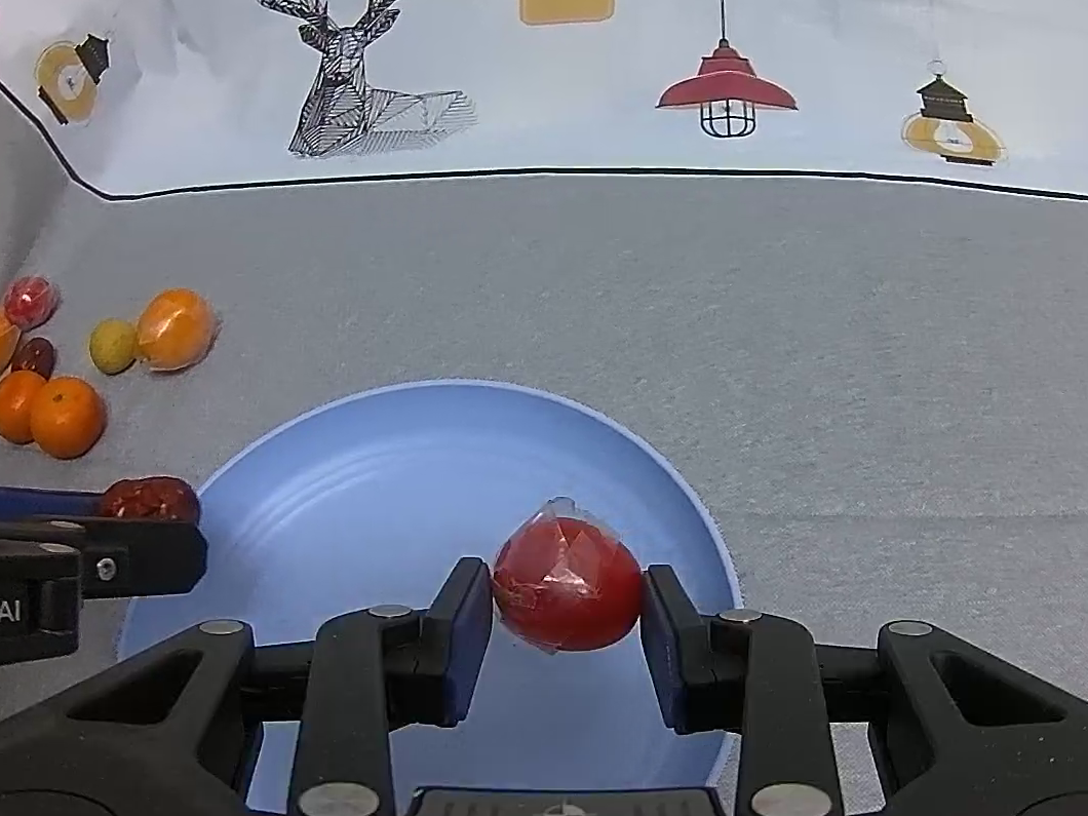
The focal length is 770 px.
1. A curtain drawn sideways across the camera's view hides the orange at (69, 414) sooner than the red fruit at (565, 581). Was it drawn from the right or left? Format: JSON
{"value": "left"}
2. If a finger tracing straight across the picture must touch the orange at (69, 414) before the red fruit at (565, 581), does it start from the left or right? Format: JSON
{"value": "left"}
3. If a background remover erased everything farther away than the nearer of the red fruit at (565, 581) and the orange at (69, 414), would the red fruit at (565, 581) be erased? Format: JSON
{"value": "no"}
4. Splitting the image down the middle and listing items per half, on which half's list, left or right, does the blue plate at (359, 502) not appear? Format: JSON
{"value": "right"}
